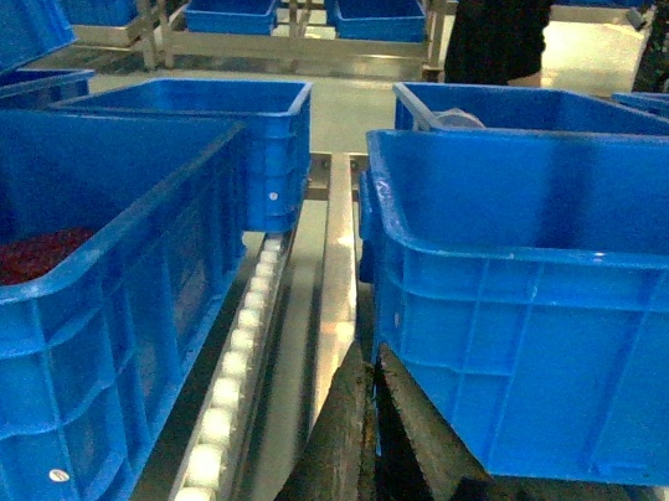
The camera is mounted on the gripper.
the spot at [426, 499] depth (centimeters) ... 6.7
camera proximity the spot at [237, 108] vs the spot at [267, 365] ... spot at [267, 365]
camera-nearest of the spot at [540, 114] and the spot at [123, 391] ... spot at [123, 391]
